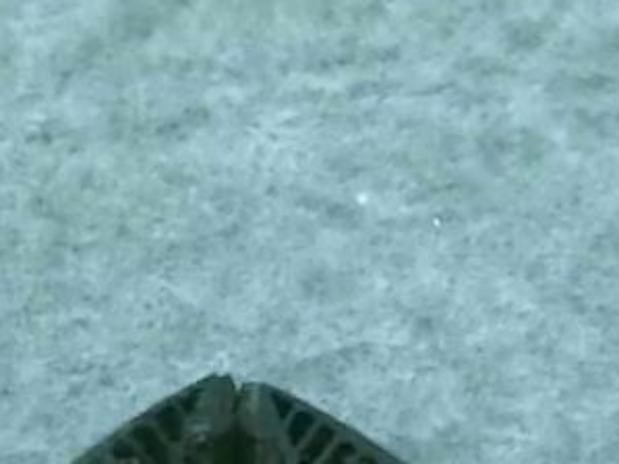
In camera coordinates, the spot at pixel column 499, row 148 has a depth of 14.7 centimetres.
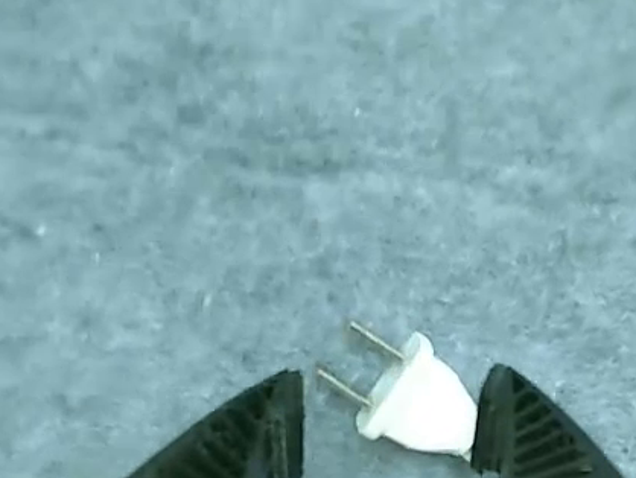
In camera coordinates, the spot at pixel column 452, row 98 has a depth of 14.6 centimetres.
